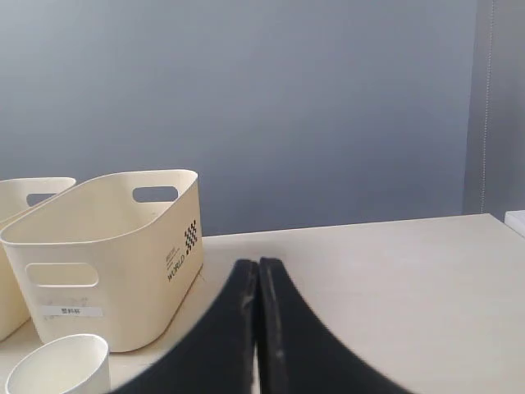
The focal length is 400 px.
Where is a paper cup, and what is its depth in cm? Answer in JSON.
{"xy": [71, 364], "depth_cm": 35.3}
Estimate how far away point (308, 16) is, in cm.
89.5
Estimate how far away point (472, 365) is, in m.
0.387
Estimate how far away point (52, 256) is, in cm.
40.4
